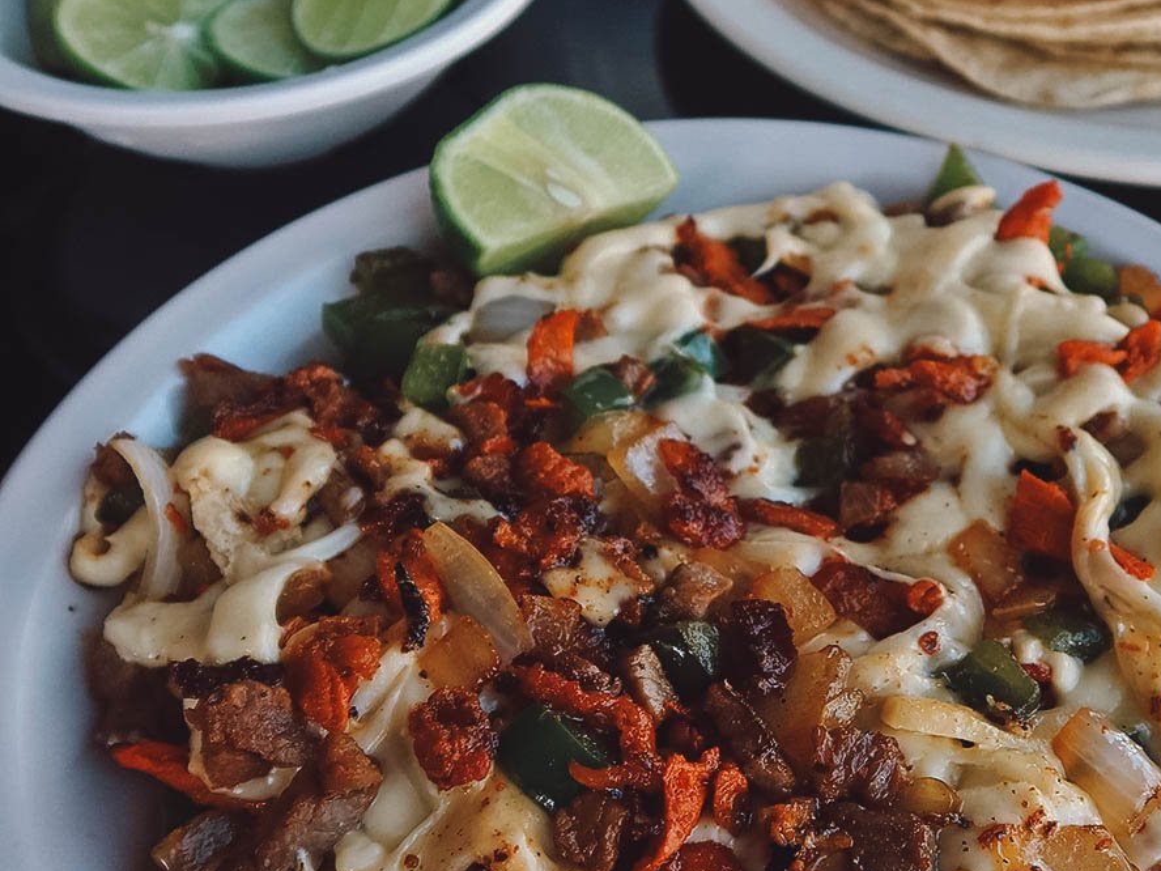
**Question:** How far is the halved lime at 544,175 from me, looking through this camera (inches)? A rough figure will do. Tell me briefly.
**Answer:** 17 in or so.

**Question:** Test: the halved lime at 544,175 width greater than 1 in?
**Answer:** Yes

